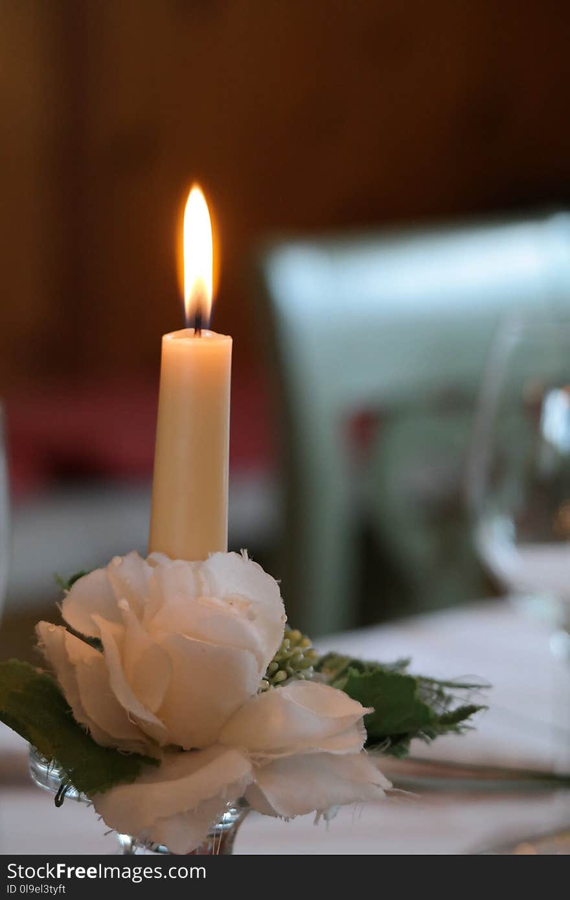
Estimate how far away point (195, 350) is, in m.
0.926
